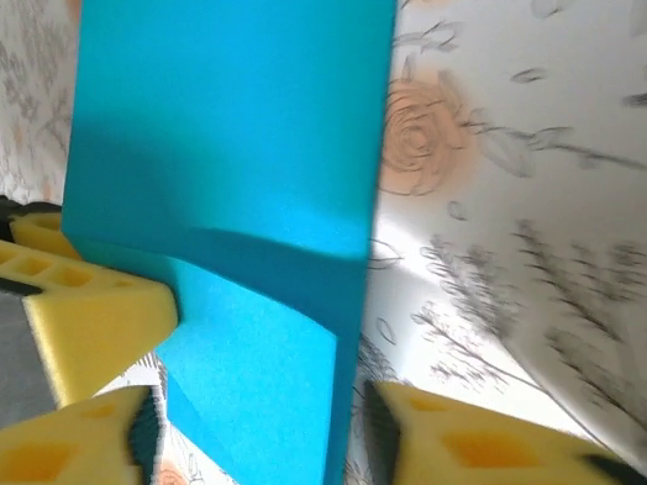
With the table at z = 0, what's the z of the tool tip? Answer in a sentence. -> The tips are 4.5 cm up.
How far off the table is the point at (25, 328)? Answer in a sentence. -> Its height is 7.0 cm.
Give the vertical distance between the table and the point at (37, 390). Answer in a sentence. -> It's 6.8 cm up.
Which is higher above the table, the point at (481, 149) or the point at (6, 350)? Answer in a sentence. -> The point at (6, 350) is higher.
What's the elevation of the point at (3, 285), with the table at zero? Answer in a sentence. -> Its height is 7.2 cm.
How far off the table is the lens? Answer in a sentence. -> The camera is at 10.1 cm.
